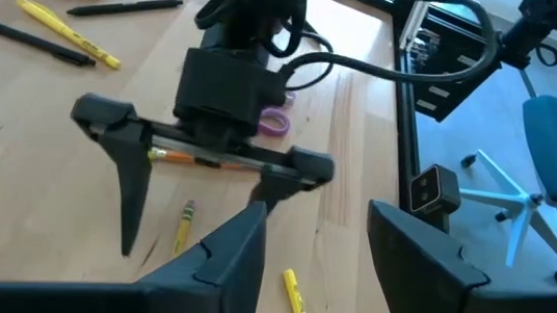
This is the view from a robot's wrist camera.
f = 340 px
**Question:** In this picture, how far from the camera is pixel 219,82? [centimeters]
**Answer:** Looks like 20.2 cm.

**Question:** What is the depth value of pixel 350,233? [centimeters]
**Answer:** 34.4 cm.

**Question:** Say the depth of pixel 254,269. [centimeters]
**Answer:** Roughly 8.4 cm.

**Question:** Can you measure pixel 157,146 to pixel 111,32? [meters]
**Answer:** They're about 0.243 m apart.

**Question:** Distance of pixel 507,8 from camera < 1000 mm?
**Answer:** No

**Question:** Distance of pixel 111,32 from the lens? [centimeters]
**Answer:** 40.2 cm.

